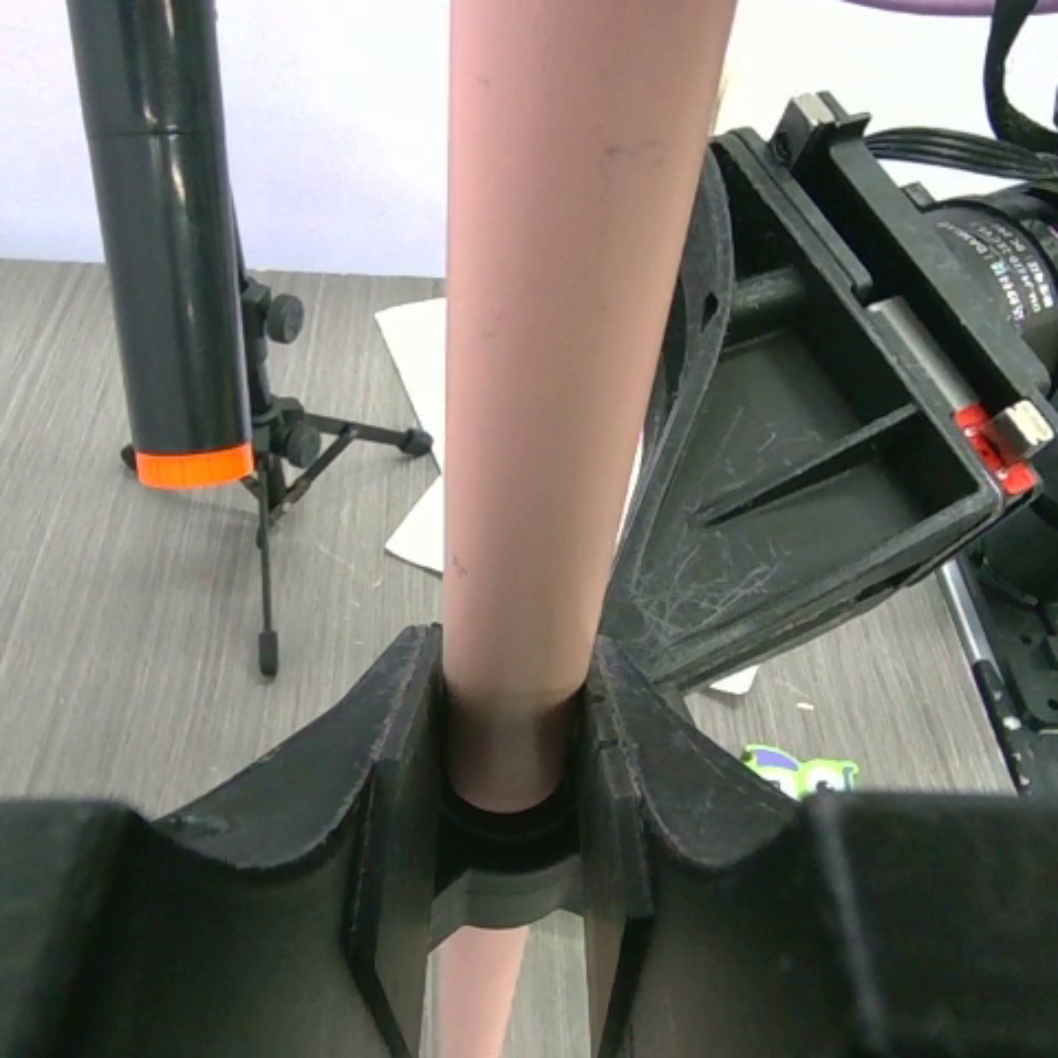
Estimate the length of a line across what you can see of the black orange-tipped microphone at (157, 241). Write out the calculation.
Real span ≈ 3.4 cm
Endpoints: (103, 247), (235, 234)
Span in the image = √((235 - 103)² + (247 - 234)²) = 133 px
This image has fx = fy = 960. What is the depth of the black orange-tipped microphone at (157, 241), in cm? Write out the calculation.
Distance from the camera = focal length · real span / span in the image = 960 · 3.4 / 133 = 24.5 cm
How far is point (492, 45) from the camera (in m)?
0.07
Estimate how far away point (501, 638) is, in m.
0.11
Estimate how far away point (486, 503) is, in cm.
9.6
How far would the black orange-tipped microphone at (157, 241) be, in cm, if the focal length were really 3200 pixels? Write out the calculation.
Distance from the camera = focal length · real span / span in the image = 3200 · 3.4 / 133 = 81.8 cm
